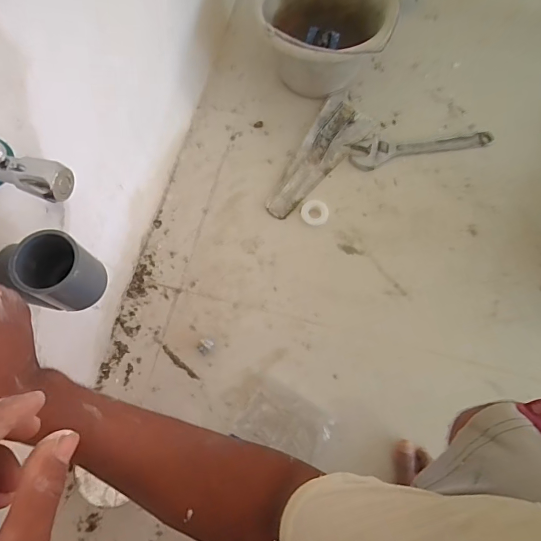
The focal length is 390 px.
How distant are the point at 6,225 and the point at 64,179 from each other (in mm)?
106

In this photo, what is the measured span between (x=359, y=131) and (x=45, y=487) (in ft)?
2.491

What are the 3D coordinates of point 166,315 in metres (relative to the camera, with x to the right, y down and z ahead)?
(-0.184, 0.080, 0.698)

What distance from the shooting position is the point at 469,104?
0.820 meters

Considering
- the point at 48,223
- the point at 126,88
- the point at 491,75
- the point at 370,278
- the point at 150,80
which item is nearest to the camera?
the point at 48,223

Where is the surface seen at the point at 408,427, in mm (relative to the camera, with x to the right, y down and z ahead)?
(226, 258, 648)

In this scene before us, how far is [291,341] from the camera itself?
26.72 inches

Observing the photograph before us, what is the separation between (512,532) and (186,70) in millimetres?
790

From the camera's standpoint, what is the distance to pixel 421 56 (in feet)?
2.841

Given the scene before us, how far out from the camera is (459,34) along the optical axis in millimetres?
842

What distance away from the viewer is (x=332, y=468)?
0.614 m

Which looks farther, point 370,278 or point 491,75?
point 491,75

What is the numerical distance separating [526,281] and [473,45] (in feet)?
1.659

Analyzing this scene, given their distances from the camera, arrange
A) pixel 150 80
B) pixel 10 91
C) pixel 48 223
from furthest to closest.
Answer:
pixel 150 80 → pixel 48 223 → pixel 10 91

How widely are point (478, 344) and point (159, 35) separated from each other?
72.8 centimetres

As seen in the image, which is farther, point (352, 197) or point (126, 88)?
point (352, 197)

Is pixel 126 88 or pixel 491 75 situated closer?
pixel 126 88

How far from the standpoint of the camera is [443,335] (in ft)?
2.283

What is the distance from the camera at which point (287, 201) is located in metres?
0.752

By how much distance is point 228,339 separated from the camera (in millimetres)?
678

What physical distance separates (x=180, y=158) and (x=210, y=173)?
7.4 cm

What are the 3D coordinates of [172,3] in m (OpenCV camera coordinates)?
(-0.155, -0.424, 0.626)

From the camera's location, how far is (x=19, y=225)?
0.403 metres
